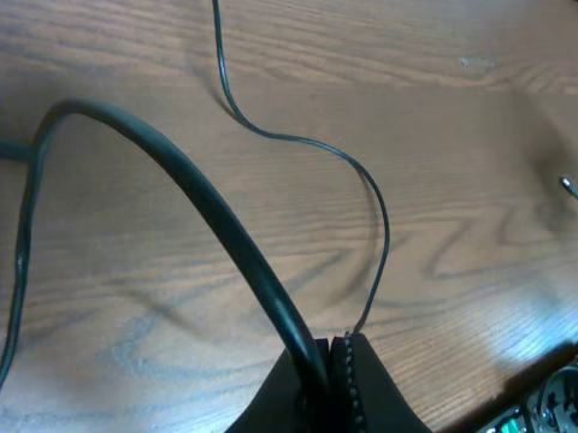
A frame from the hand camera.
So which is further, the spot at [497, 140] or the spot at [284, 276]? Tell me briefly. the spot at [497, 140]
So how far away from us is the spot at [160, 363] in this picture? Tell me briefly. Somewhere near 29.2 centimetres.
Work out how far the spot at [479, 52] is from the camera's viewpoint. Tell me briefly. Somewhere near 55.9 centimetres.
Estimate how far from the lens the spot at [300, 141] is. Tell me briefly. 38.6 centimetres from the camera.
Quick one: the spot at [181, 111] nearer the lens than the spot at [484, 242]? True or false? True.
